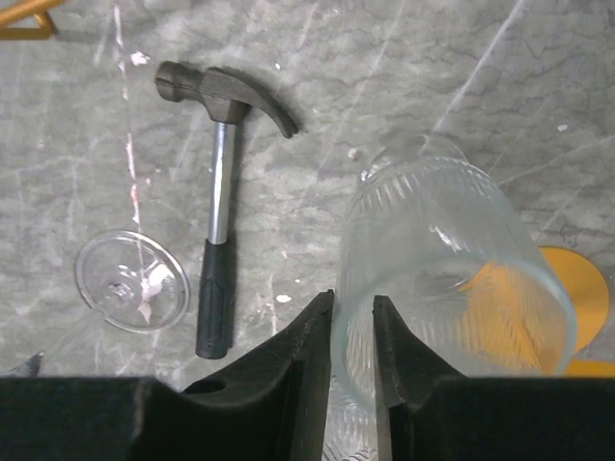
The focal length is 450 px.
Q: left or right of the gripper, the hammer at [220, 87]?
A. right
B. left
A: B
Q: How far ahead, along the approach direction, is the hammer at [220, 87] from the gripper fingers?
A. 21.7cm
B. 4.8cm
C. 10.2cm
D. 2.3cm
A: C
